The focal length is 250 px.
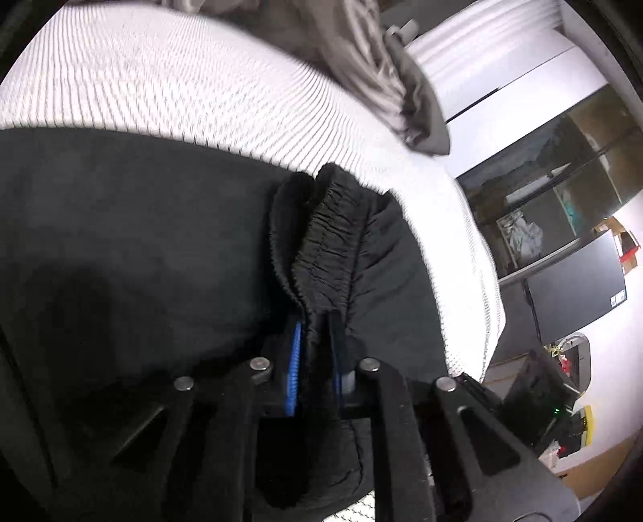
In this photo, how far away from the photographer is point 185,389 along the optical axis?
65mm

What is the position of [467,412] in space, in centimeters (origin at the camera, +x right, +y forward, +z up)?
(4.8, 5.6, -4.9)

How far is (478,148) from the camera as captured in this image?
2.216 meters

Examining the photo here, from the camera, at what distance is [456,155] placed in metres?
2.360

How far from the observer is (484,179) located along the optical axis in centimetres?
241.1

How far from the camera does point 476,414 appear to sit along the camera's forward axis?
0.173 ft

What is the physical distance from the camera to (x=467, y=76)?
5.633 feet

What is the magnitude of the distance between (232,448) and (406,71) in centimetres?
95.4

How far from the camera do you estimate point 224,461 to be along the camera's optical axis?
39mm

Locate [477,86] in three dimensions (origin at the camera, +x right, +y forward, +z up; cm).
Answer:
(178.5, 176.2, 191.1)

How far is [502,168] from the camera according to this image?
7.209 feet

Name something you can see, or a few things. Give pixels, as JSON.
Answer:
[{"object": "dark monitor", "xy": [574, 285]}, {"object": "white wardrobe", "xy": [502, 60]}]
